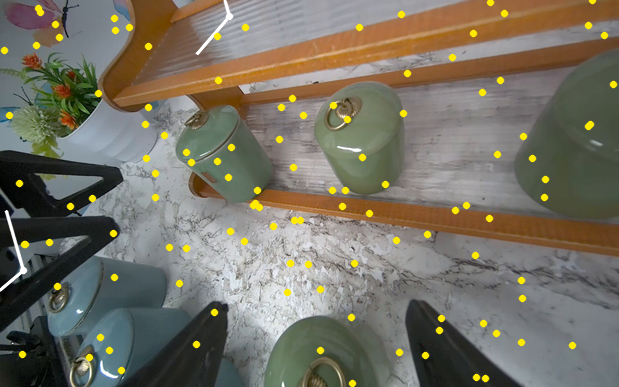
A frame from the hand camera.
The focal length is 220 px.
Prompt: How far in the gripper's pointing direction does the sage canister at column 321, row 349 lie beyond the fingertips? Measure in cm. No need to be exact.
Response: 1 centimeter.

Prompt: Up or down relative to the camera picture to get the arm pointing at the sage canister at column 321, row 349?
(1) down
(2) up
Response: 1

